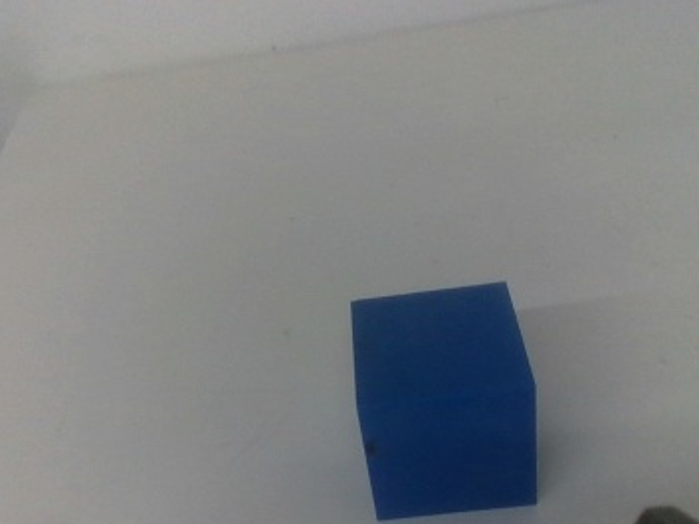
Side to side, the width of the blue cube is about 5 centimetres.
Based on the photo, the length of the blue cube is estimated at 7 centimetres.
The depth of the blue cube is 23 centimetres.
